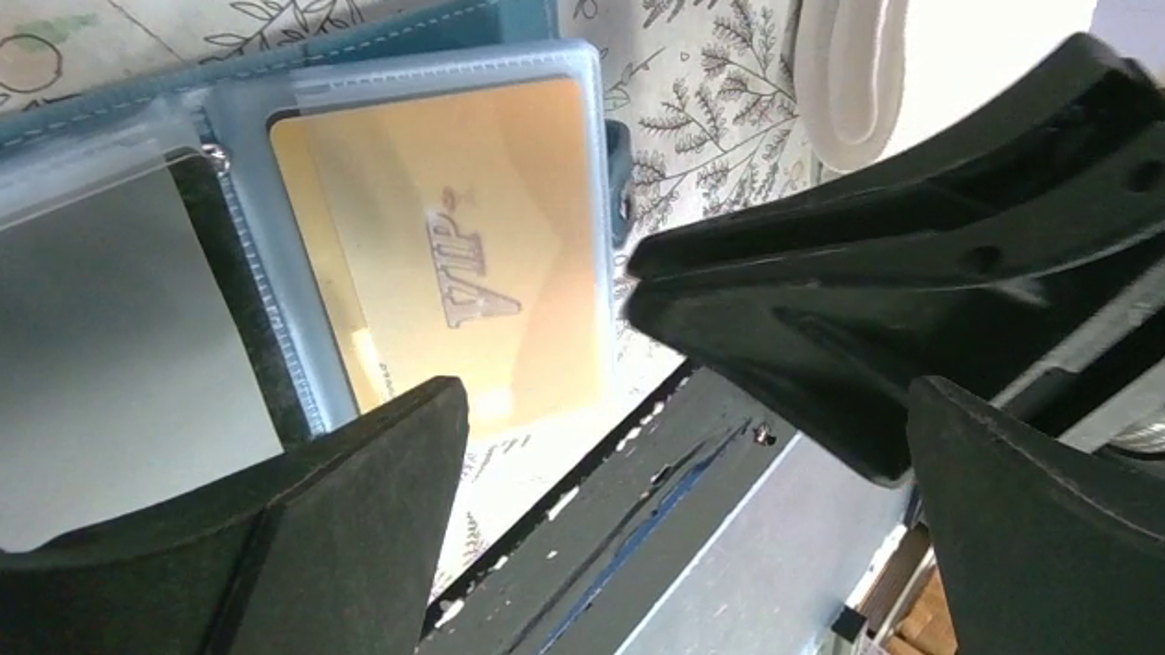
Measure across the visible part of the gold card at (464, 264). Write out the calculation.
Actual size ≈ 5.6 cm
Edges: (318, 286), (598, 245)
Size in the image = √((598 - 318)² + (286 - 245)²) = 283 px
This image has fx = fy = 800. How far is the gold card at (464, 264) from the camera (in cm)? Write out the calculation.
Distance = focal length × actual size / size in the image = 800 × 5.6 / 283 = 15.8 cm
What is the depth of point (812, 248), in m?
0.178
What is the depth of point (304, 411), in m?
0.161
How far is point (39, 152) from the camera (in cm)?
11.3
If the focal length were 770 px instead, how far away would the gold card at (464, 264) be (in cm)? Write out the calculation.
Distance = focal length × actual size / size in the image = 770 × 5.6 / 283 = 15.2 cm
